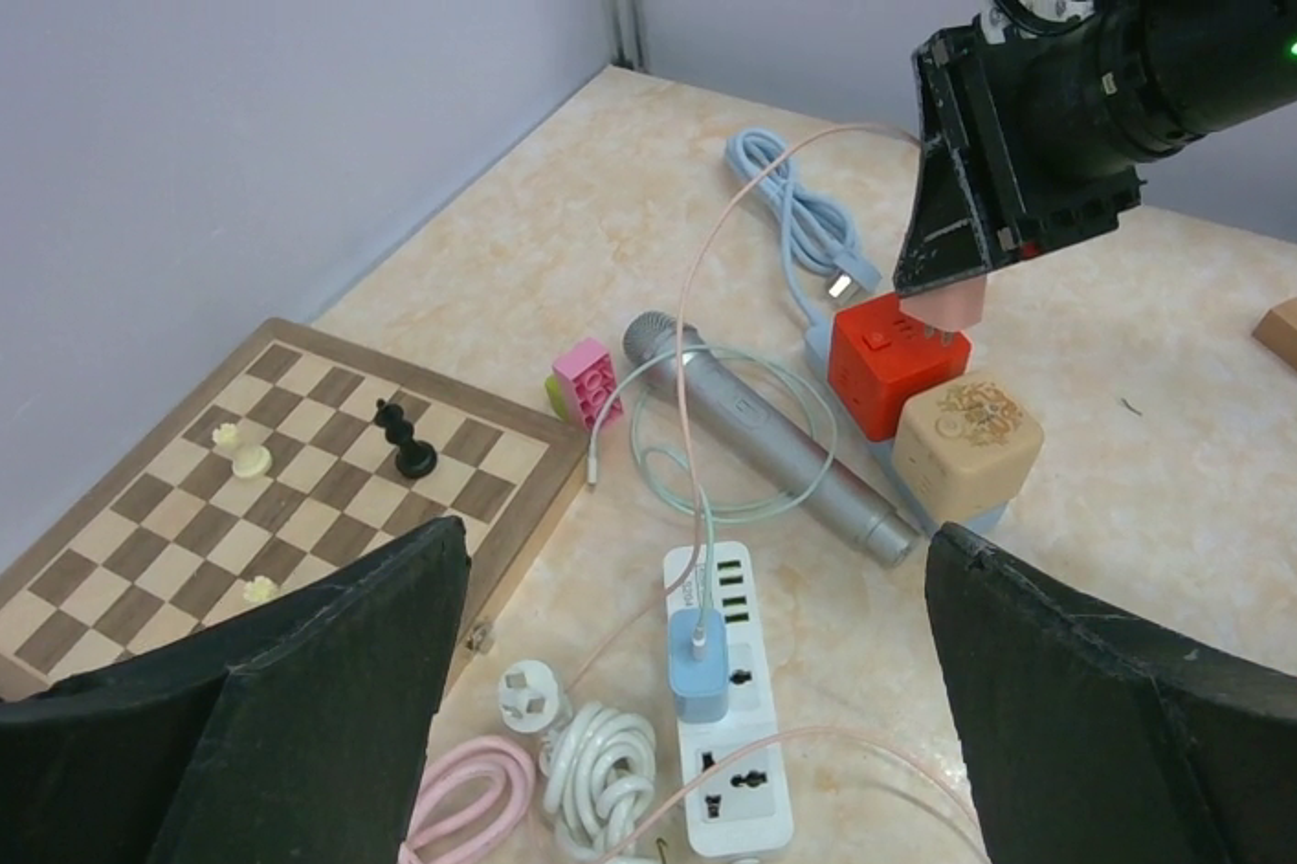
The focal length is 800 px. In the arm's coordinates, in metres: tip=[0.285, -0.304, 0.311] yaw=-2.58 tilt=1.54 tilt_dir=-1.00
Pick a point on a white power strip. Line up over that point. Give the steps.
White power strip: pixel (736, 808)
Going straight down, the gripper lands at: (750, 846)
Offset right in the image: about -0.006 m
Offset up in the image: about 0.017 m
Image right, in the arm's axes = (cos(yaw), sin(yaw)) = (cos(-2.58), sin(-2.58)) = (-0.846, -0.533)
Image up, in the arm's axes = (-sin(yaw), cos(yaw)) = (0.533, -0.846)
Move = offset right * image right + offset up * image up = -0.006 * (-0.846, -0.533) + 0.017 * (0.533, -0.846) = (0.014, -0.011) m
New position = tip + move = (0.285, -0.304) + (0.014, -0.011) = (0.299, -0.315) m
Distance to move = sqrt(0.014^2 + (-0.011)^2) = 0.018 m
Lined up before the move (within 0.02 m)? 0.018 < 0.02, so yes
